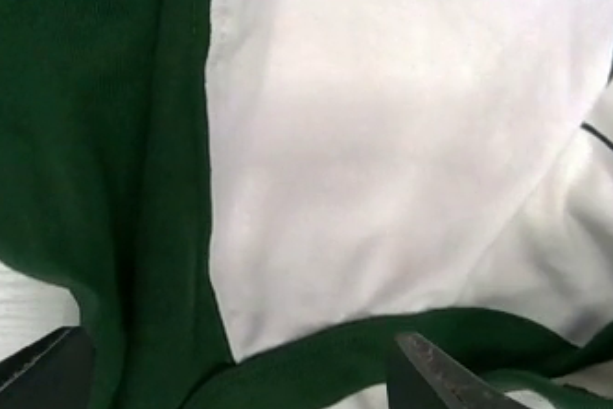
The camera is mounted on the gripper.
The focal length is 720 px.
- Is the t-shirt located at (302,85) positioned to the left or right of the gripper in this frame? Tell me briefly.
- Should be right.
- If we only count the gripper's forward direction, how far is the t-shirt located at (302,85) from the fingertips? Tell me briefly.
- Approximately 8.1 cm.
